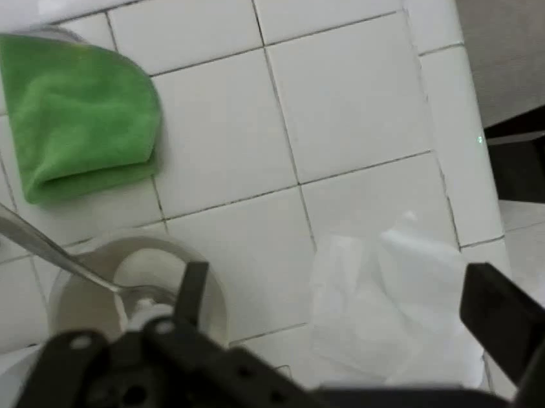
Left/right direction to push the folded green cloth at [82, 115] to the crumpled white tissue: right.
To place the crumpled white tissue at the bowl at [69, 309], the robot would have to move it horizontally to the left in the image.
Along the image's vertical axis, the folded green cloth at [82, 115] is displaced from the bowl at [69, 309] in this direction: up.
